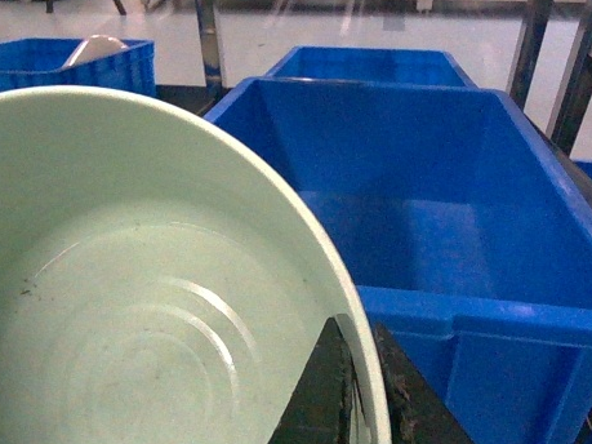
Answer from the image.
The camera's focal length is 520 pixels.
Prompt: what depth is the big blue crate @ (441, 221) at
A: 72cm
B: 40cm
Response: A

Prompt: From this vantage point, how far off is the pale mint-green bowl @ (105, 324)?
A: 36cm
B: 21cm
C: 61cm
D: 12cm
Response: D

Prompt: the surface at (142, 252) further from lens than the surface at (101, 118)
A: No
B: Yes
Response: B

Prompt: For this image, is the camera closer to the surface at (36, 158) or not, when compared with the surface at (223, 142)?
A: Yes
B: No
Response: B

